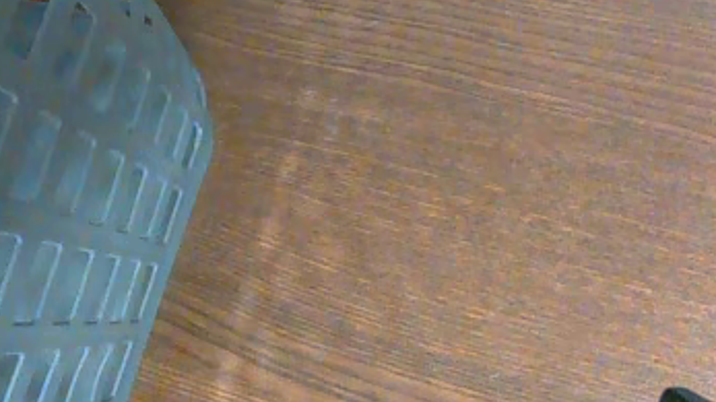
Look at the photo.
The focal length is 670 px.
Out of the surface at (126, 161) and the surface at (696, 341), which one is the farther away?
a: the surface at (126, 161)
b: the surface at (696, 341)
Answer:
b
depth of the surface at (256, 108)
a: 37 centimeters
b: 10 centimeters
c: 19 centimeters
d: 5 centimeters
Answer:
a
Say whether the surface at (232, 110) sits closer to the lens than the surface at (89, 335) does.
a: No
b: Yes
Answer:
a
